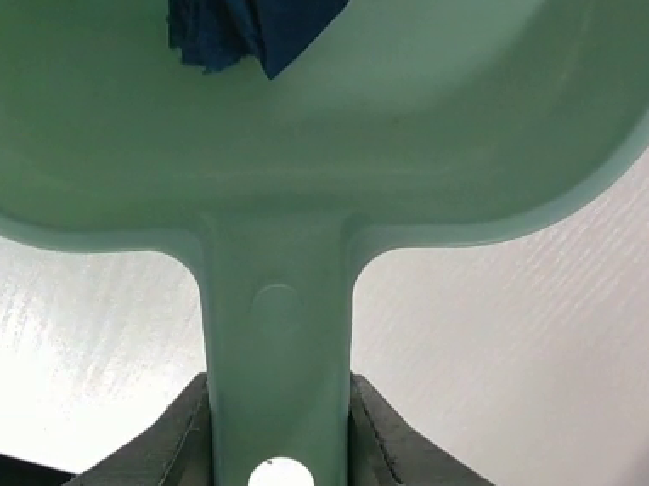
Depth-wise, the surface at <359, 425> or the pale green dustpan at <451, 89>: which comes first?
surface at <359, 425>

Farther one, the surface at <631, 250> or the surface at <478, 180>?
surface at <631, 250>

Give an estimate of the distance between the pale green dustpan at <451, 89> and the surface at <524, 264>. Answer in millimeters. Digits only.
72

Please report the distance between the lens and the surface at <9, 79>. Answer in millimeters. Digits only.
134

